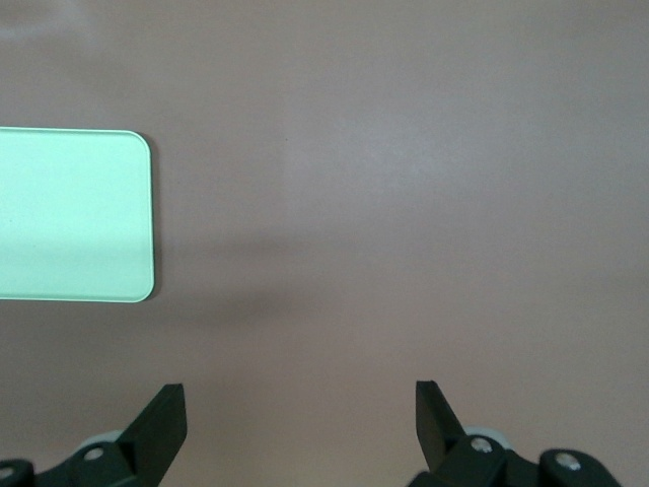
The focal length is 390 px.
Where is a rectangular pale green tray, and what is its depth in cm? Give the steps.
Position in the image: (75, 187)
Edge pixels: (77, 130), (77, 299)
Apparent span = 299 - 130 = 169 px
Physical span: about 26.6 cm
Distance from the camera = focal length * physical span / apparent span = 390 * 26.6 / 169 = 61.4 cm
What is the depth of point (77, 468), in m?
0.099
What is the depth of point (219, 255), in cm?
61.9
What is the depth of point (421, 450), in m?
0.662
